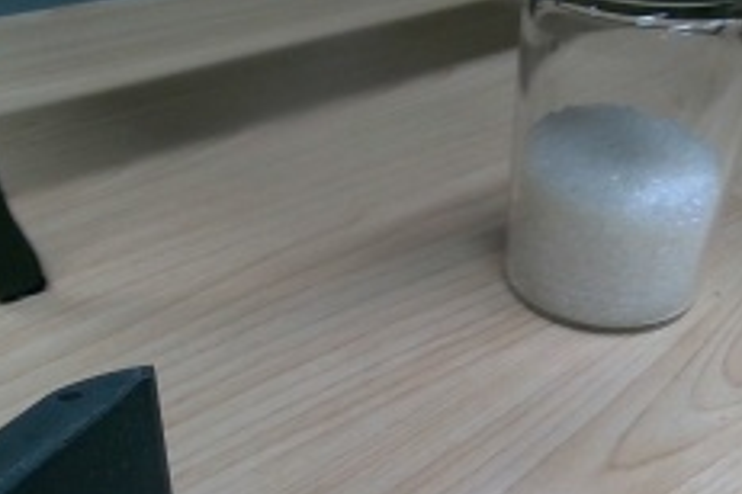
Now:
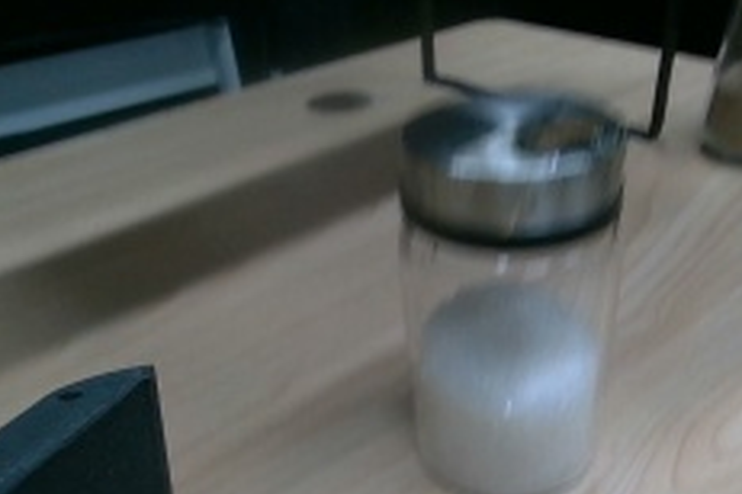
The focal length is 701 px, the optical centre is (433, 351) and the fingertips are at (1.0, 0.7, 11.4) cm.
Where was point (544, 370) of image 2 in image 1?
[663, 181]
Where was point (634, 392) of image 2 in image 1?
[736, 247]
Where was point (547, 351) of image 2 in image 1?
[666, 164]
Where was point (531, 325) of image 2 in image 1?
[648, 141]
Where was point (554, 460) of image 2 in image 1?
[660, 288]
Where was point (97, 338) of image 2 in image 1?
[158, 162]
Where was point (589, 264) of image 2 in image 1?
[724, 69]
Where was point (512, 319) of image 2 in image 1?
[627, 134]
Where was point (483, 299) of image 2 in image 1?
[594, 116]
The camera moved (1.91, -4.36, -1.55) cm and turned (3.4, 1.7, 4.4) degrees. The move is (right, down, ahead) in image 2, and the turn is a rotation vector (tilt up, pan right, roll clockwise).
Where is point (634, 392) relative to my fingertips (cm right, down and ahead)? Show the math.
In image 1: (736, 247)
Lens distortion: small
Corrected for the turn = (736, 247) rotated by (-3.4, -1.7, -4.4) degrees = (702, 269)
Shift in y = 269 − 392 = -123 px
Pixels from centre = 269 − 351 = -82 px
Depth = (focal length × move down − pixels from centre × move ahead) / shift = (701 × (-4.36) − (-82) × (-1.55)) / (-123) = (-3056.36 − 127.1) / (-123) = -3183.46 / (-123) = 25.9 cm
Right of the camera = (x − centre x) × depth / focal length = (634 − 433) × 25.9 / 701 = 7.4 cm
Down from the camera = (y − centre y) × depth / focal length = (392 − 351) × 25.9 / 701 = 1.5 cm
Offset = (right, down, depth) − fingertips = (7.4, 1.5, 25.9) − (1.0, 0.7, 11.4) = (6.4, 0.8, 14.5) cm
If I closed now, would that point be between the fingertips? no
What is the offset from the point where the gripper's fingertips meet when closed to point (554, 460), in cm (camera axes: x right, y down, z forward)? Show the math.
In image 1: (660, 288)
Lens distortion: small
Corrected for the turn = (660, 288) rotated by (-3.4, -1.7, -4.4) degrees = (633, 314)
Shift in y = 314 − 460 = -146 px
Pixels from centre = 314 − 351 = -37 px
Depth = (focal length × move down − pixels from centre × move ahead) / shift = (701 × (-4.36) − (-37) × (-1.55)) / (-146) = (-3056.36 − 57.35) / (-146) = -3113.71 / (-146) = 21.3 cm
Right of the camera = (x − centre x) × depth / focal length = (554 − 433) × 21.3 / 701 = 3.7 cm
Down from the camera = (y − centre y) × depth / focal length = (460 − 351) × 21.3 / 701 = 3.3 cm
Offset = (right, down, depth) − fingertips = (3.7, 3.3, 21.3) − (1.0, 0.7, 11.4) = (2.7, 2.6, 9.9) cm
If I closed now, would that point be between the fingertips? no
